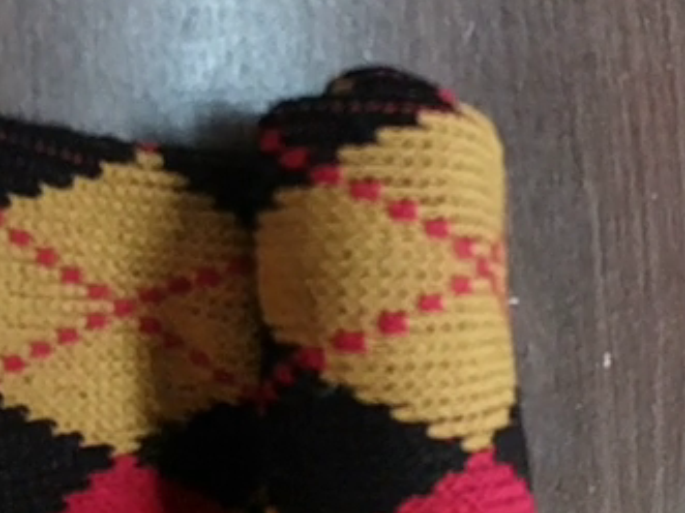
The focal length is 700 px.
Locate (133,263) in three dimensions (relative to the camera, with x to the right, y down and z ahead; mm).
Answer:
(-22, 1, 71)

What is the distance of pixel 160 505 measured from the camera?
0.073 m

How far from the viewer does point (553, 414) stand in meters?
0.124

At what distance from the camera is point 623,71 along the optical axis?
126 mm

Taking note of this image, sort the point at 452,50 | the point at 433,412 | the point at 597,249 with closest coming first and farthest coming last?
the point at 433,412, the point at 452,50, the point at 597,249

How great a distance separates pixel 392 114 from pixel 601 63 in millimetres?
78

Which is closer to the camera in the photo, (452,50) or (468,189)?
(468,189)

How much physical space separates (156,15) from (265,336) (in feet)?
0.129

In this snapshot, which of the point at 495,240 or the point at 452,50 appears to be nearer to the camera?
the point at 495,240

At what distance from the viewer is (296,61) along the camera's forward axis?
0.286 feet

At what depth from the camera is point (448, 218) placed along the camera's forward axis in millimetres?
63

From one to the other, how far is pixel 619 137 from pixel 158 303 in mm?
96

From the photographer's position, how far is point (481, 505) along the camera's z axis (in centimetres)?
6.2

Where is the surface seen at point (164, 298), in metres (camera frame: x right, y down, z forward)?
(-0.019, 0.005, 0.073)

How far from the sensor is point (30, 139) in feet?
0.214

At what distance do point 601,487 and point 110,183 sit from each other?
4.65 inches

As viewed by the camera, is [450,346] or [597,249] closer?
[450,346]

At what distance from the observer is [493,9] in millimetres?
105

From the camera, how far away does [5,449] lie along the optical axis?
0.062 meters

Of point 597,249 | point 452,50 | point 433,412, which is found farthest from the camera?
point 597,249

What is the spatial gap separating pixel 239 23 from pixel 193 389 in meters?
0.044

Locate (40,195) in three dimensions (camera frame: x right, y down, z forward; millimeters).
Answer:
(-30, -6, 65)

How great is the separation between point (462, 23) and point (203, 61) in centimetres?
4.3
